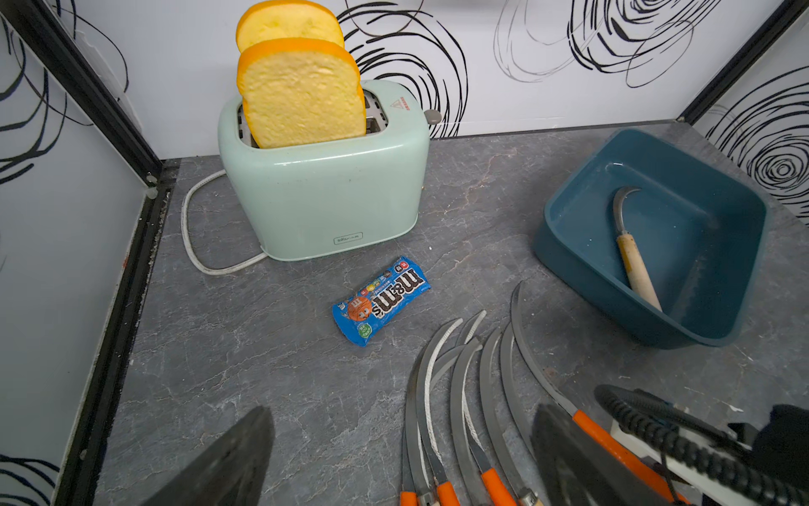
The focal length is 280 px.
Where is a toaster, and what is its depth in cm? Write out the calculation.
Position in the image: (330, 197)
Edges: (231, 182), (426, 158)
Apparent size = √((426 − 231)² + (182 − 158)²) = 196 px
True size ≈ 20.5 cm
Depth = focal length × true size / apparent size = 280 × 20.5 / 196 = 29.3 cm
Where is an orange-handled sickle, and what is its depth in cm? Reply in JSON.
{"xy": [495, 482], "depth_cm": 27.8}
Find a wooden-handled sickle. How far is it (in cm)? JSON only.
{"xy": [633, 262], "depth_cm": 41.5}
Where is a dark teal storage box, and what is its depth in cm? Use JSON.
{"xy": [695, 218], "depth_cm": 50.1}
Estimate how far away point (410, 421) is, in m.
0.304
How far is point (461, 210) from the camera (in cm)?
47.1
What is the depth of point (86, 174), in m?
0.381
